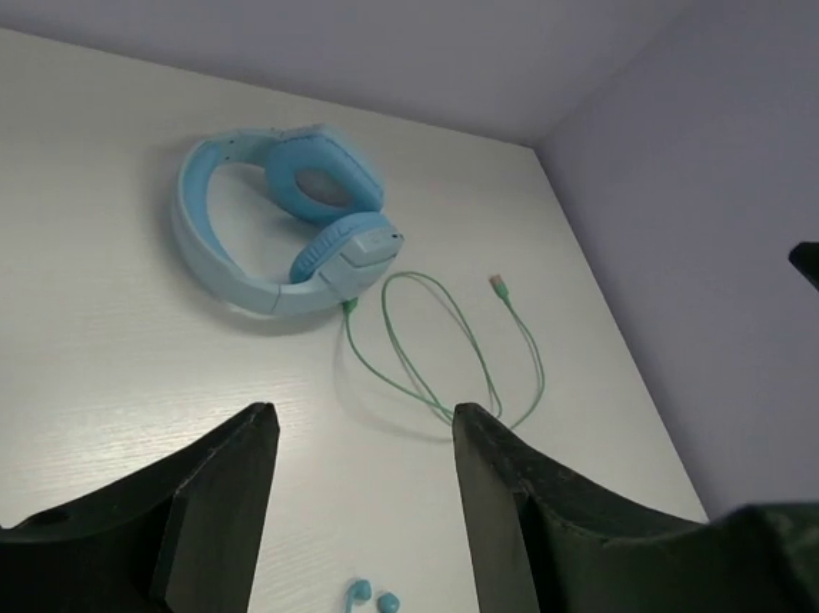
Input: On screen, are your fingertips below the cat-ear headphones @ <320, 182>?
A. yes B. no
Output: A
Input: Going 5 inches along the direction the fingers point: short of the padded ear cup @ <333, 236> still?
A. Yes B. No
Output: A
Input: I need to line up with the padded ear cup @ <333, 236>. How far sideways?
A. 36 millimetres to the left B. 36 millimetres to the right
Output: A
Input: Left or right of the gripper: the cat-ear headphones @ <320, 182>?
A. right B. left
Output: B
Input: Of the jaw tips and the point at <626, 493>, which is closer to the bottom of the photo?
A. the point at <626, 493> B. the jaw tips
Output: A
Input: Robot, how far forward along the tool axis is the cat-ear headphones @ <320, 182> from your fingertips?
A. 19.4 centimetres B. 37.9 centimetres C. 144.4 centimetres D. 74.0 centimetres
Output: B
